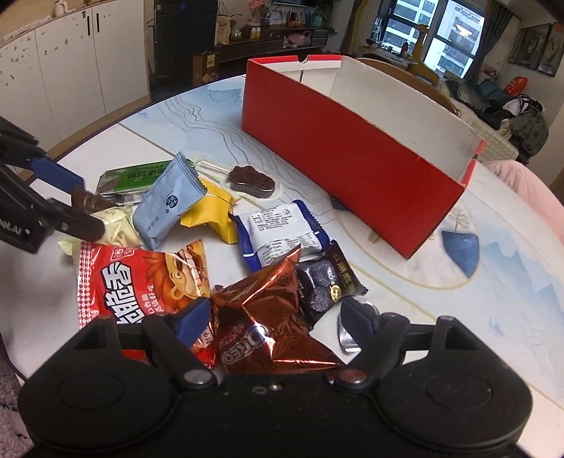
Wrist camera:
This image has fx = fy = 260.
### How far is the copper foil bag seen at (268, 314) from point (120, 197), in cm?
20.0 centimetres

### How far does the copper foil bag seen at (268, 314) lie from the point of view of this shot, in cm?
14.1 centimetres

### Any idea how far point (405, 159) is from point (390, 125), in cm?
23.8 centimetres

